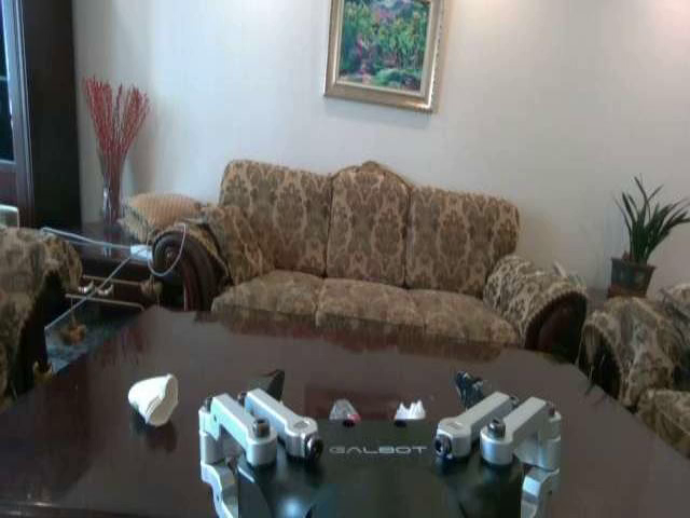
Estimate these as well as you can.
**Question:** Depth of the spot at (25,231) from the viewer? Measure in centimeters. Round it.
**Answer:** About 132 cm.

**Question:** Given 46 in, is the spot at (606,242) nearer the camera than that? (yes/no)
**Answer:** No.

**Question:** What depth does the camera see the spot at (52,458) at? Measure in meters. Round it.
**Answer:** About 0.67 m.

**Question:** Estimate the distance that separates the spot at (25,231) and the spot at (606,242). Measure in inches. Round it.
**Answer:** About 139 in.

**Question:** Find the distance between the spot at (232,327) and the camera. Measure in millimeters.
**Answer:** About 1323 mm.

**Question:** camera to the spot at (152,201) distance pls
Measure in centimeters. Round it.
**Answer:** About 226 cm.

